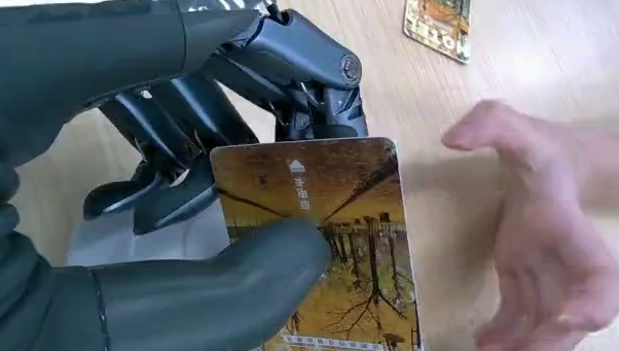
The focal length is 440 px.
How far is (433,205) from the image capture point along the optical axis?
0.812 feet

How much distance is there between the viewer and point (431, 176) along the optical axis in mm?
253

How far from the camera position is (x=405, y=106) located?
0.26 metres

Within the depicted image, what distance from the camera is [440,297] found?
23.3cm

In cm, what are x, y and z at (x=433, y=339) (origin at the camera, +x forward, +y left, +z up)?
(22.5, -6.3, -8.3)

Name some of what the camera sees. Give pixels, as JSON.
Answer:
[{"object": "card", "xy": [338, 261]}]

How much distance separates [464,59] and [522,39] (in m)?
0.07

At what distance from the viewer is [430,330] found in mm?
225

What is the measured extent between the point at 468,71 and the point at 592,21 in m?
0.19

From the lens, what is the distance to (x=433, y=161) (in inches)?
10.12

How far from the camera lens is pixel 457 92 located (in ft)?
0.92

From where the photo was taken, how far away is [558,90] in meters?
0.33

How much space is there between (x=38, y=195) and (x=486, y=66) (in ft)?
0.91

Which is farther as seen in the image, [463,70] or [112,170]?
[463,70]

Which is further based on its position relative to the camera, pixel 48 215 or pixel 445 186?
pixel 445 186

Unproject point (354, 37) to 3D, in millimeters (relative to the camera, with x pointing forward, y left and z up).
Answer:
(257, -27, 82)

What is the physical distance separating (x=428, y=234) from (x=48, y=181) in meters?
0.18

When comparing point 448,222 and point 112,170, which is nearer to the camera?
point 112,170
